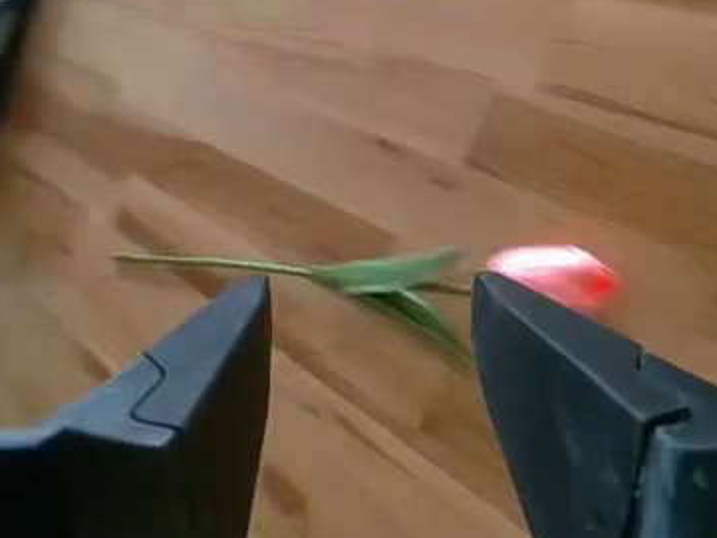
If the gripper moves 10 inches in the direction it points, is it still short of the green leaf located at column 376, row 276, or not? Answer yes or no.
no
Follow the gripper's pointing line: does it get within 2 inches of the green leaf located at column 376, row 276? Answer yes or no.
no
